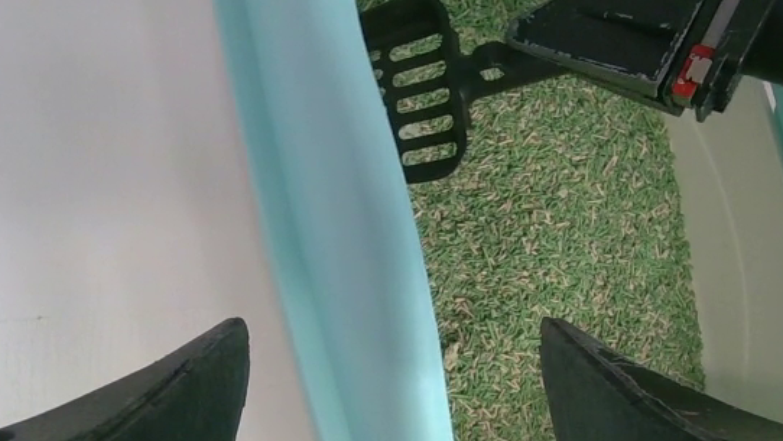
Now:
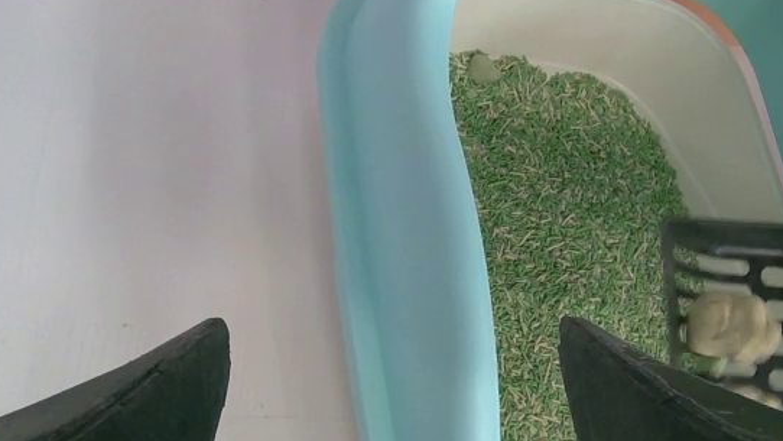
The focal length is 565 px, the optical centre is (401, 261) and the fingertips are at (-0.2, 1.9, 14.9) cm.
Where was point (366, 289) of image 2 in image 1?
[294, 261]
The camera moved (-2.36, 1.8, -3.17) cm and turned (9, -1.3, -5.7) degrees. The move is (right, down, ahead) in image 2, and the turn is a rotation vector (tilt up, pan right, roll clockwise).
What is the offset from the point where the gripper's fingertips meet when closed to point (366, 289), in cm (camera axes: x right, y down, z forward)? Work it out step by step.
In image 1: (294, 261)
Lens distortion: small
Corrected for the turn = (294, 261) rotated by (-9, 1.3, 5.7) degrees = (302, 340)
Shift in x = 302 - 366 = -64 px
Pixels from centre = 302 - 401 = -99 px
Depth = (focal length * move right - pixels from centre * move ahead) / shift = (565 * (-2.36) - (-99) * (-3.17)) / (-64) = (-1333.4 - 313.83) / (-64) = -1647.23 / (-64) = 25.7 cm
Right of the camera = (x - centre x) * depth / focal length = (366 - 401) * 25.7 / 565 = -1.6 cm
Down from the camera = (y - centre y) * depth / focal length = (289 - 261) * 25.7 / 565 = 1.3 cm
From the fingertips = (right, down, depth) - fingertips = (-1.6, 1.3, 25.7) - (-0.2, 1.9, 14.9) = (-1.4, -0.6, 10.8) cm
If I closed now, would that point be between the fingertips? no
